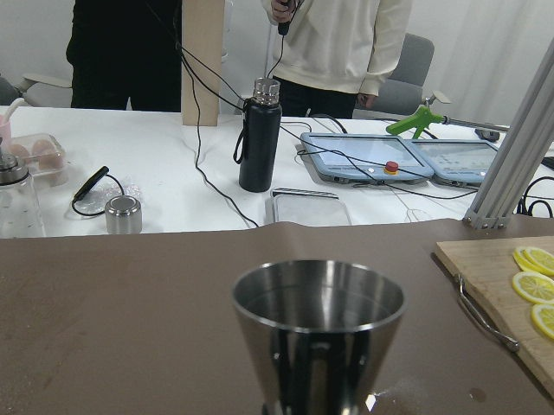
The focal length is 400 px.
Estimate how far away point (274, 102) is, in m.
0.767
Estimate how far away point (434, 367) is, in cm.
42.2
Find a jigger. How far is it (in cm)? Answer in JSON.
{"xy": [322, 343], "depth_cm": 21.3}
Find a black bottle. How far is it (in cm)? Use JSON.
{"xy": [262, 111], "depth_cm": 75.6}
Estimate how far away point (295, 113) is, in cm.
149.3
